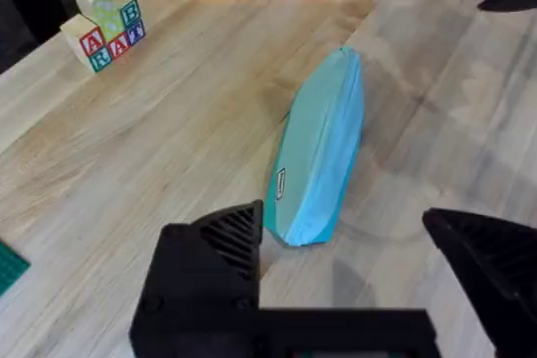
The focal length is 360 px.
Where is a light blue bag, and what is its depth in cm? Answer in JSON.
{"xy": [320, 138], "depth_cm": 33.8}
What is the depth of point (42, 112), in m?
0.433
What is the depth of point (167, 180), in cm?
41.1
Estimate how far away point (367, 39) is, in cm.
53.1
